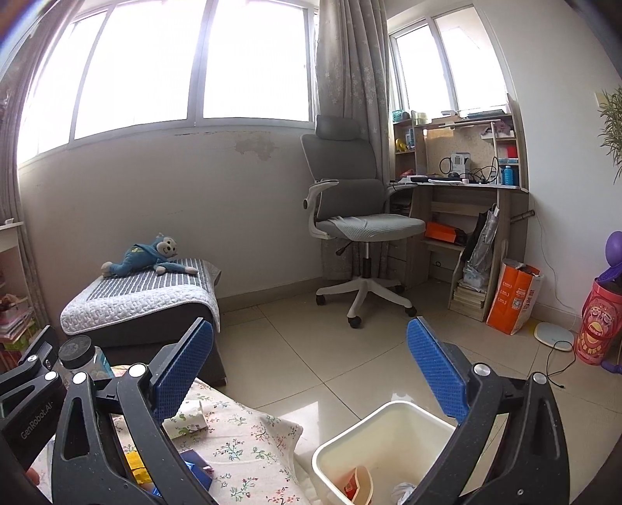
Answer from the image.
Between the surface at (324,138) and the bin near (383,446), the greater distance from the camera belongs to the surface at (324,138).
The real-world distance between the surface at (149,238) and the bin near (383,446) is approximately 4.2 ft.
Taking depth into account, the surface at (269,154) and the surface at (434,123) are 3.7 ft apart.
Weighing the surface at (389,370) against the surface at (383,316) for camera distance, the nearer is the surface at (389,370).
